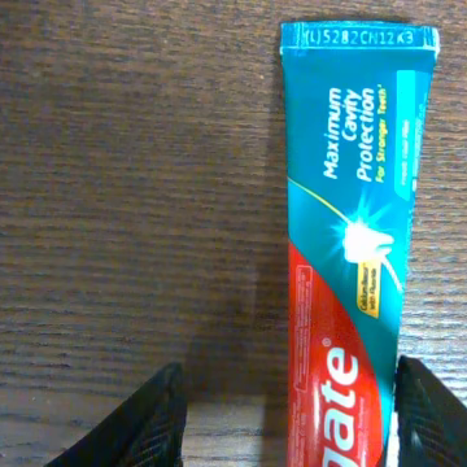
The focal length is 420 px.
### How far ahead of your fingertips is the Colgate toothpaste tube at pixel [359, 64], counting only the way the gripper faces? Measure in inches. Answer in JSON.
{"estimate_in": 0.9}

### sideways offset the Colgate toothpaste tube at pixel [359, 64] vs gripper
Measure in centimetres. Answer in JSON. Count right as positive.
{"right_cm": 1.8}

